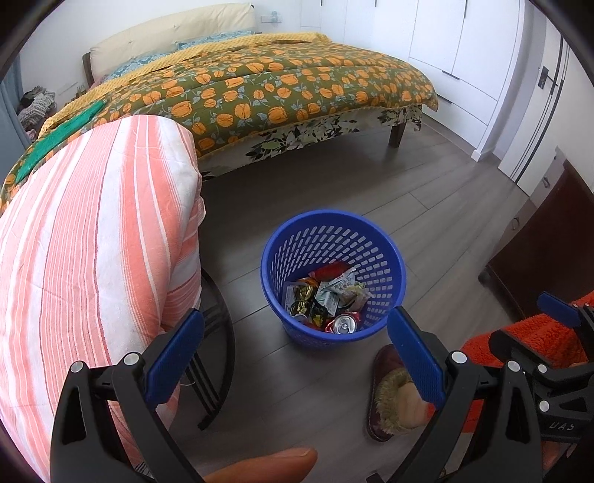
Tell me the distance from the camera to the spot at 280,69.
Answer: 20.0 inches
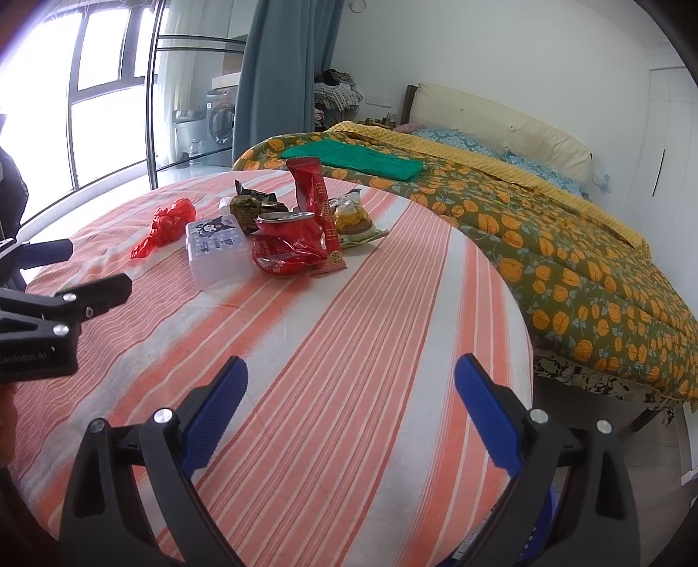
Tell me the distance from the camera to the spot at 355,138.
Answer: 40.8 inches
